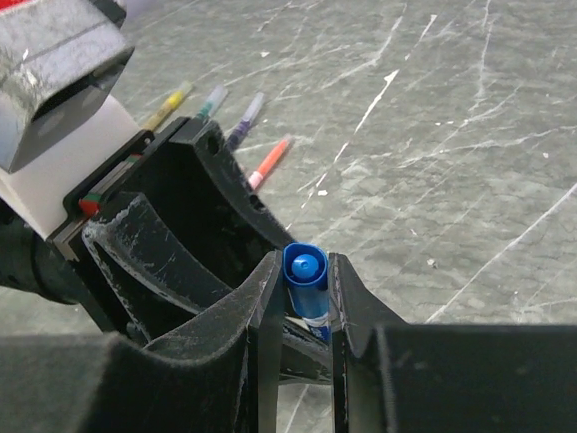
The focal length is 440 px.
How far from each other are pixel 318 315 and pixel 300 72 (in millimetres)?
394

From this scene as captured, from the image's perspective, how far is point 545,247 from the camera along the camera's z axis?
0.271 m

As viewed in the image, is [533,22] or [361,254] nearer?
[361,254]

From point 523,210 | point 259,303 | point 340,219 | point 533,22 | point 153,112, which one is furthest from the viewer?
point 153,112

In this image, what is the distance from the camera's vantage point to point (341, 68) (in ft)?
1.541

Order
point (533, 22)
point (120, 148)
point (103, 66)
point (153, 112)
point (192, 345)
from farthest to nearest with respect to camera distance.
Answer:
point (153, 112)
point (533, 22)
point (120, 148)
point (103, 66)
point (192, 345)

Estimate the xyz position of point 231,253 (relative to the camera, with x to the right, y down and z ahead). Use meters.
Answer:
(-0.025, 0.017, 0.201)

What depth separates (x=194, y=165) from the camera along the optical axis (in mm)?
177

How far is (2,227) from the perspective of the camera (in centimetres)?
19.7

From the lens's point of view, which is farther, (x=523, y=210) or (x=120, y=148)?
(x=523, y=210)

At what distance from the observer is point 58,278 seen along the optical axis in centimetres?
19.0

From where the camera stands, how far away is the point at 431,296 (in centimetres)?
27.5

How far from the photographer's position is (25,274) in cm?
19.7

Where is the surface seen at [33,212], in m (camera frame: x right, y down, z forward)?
(-0.084, -0.001, 0.151)

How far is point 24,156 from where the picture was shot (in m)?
0.141

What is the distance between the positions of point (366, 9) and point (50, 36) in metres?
0.499

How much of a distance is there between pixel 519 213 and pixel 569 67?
18.1 centimetres

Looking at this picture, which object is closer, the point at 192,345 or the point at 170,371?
the point at 170,371

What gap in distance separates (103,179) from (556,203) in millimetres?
285

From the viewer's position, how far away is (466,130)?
0.359 metres

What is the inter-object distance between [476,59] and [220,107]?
27.5 cm

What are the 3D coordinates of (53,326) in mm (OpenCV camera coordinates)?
(-183, 86, 357)

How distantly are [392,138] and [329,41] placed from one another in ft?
0.660
